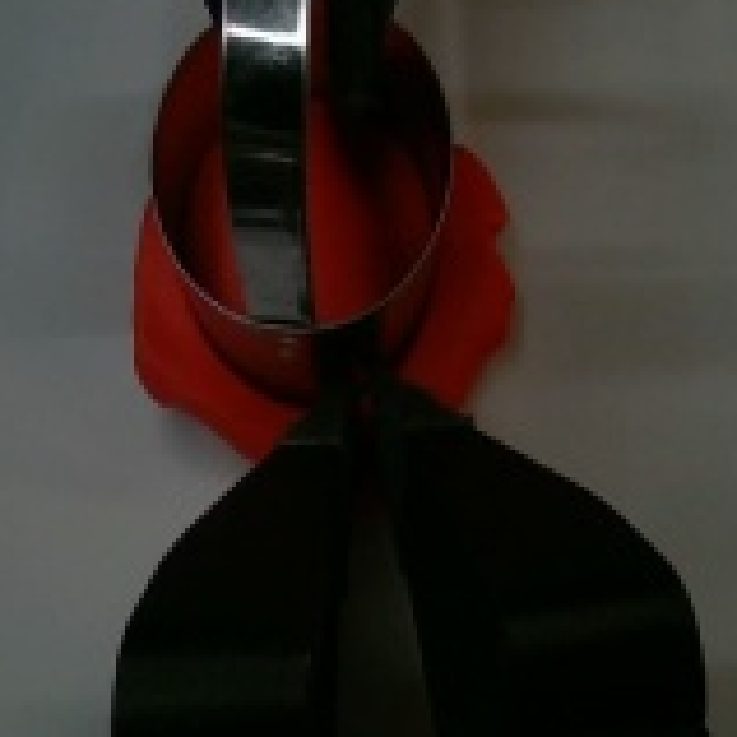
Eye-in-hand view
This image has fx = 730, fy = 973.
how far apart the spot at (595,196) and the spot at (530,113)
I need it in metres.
My estimate is 0.025 m.

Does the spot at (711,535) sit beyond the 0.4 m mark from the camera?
No

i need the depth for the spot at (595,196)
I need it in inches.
Roughly 7.1 in.

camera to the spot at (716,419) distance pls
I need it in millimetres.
Looks like 162 mm.

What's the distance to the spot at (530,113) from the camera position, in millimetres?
It's roughly 189 mm from the lens.

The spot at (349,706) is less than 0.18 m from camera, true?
Yes

